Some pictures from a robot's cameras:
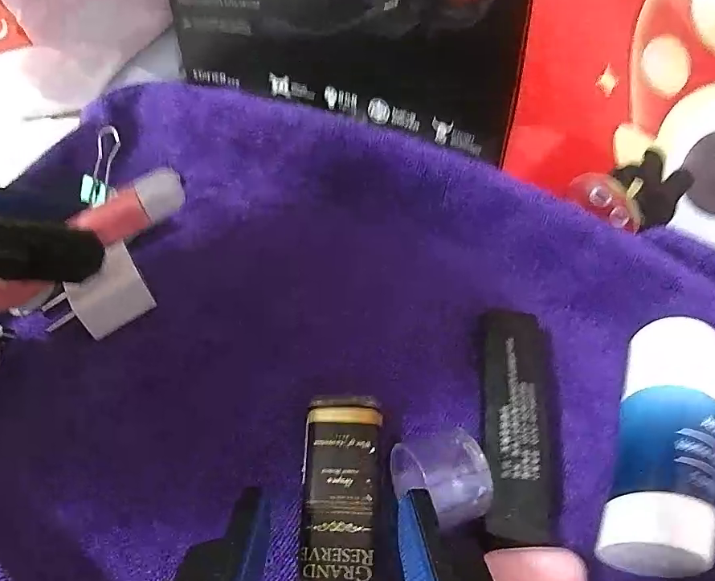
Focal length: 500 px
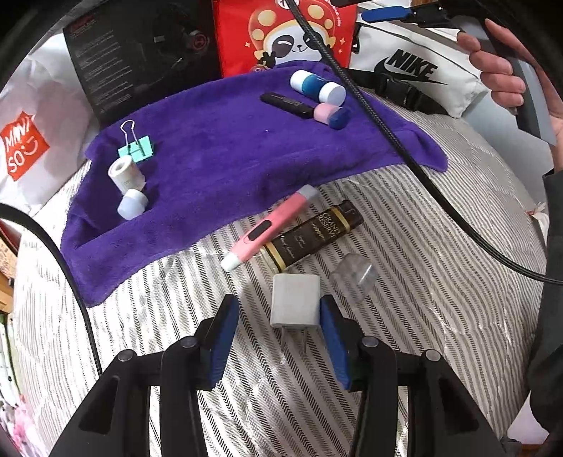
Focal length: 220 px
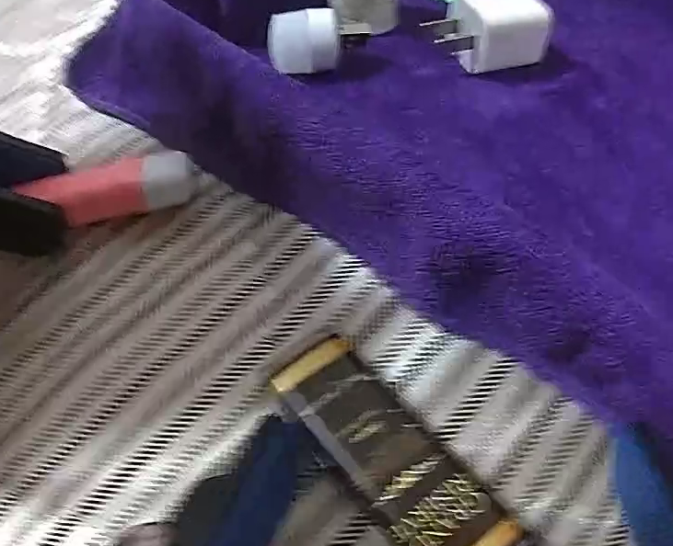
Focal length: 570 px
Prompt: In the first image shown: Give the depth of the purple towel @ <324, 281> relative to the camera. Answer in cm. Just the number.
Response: 18.6

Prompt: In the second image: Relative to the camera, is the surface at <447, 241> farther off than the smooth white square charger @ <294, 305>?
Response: yes

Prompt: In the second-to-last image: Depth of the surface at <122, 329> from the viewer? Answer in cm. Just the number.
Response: 11.9

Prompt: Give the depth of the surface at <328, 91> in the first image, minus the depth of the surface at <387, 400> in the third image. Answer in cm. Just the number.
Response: 12.8

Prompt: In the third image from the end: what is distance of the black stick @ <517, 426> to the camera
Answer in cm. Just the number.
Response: 13.7

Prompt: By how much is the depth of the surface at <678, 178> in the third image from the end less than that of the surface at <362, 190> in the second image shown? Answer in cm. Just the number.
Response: 3.3

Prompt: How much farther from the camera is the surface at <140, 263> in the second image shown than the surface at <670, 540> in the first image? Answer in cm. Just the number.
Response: 4.8

